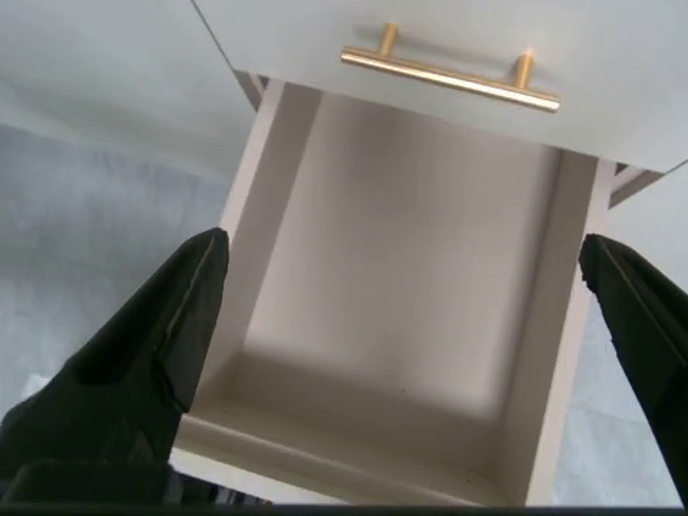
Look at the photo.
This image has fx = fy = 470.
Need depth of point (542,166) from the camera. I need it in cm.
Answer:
53 centimeters
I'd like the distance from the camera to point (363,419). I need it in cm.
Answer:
53 centimeters
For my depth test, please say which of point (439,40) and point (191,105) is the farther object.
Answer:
Point (191,105)
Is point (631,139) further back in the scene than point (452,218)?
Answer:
No
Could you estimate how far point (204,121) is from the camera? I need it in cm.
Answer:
54 centimeters
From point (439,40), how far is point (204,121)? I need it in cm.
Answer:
33 centimeters
